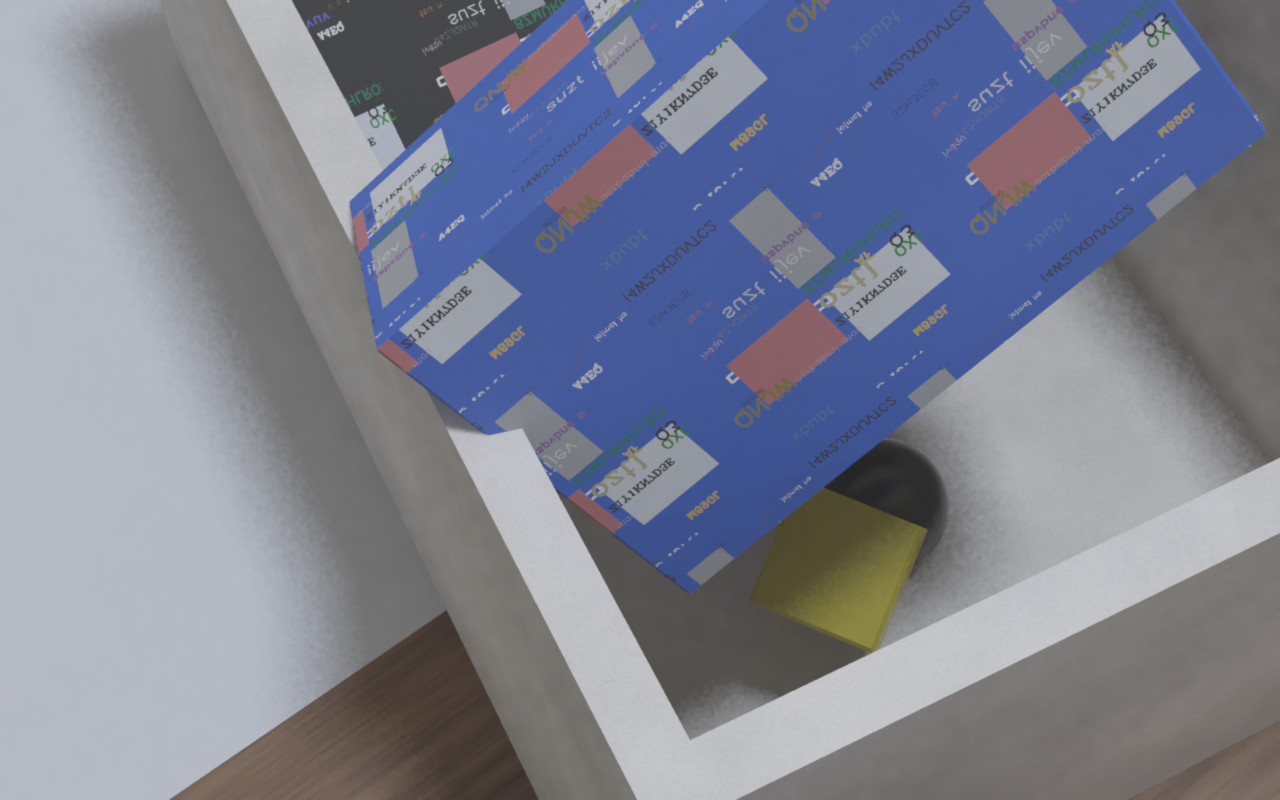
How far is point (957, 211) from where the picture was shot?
376 mm

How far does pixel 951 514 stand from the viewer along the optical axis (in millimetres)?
560

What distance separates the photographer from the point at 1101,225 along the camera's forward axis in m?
0.386

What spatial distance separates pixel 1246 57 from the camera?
0.499 meters

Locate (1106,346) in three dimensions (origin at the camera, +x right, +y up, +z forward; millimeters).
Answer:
(149, 17, 590)

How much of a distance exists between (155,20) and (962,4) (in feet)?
1.321

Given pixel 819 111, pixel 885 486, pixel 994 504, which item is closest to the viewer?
pixel 819 111

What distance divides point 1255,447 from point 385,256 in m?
0.309

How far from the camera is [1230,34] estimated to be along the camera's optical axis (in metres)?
0.502

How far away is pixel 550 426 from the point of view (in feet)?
1.261

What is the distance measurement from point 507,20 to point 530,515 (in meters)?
0.158

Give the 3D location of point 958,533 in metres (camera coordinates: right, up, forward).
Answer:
(0.096, -0.040, 0.556)

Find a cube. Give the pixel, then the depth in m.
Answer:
(839, 568), 0.485 m

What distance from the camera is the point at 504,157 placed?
37.5cm

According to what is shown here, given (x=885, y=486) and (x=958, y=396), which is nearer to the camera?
(x=885, y=486)

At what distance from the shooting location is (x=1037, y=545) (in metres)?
0.554

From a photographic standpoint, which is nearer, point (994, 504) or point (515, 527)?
point (515, 527)

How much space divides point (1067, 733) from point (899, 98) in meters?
0.156
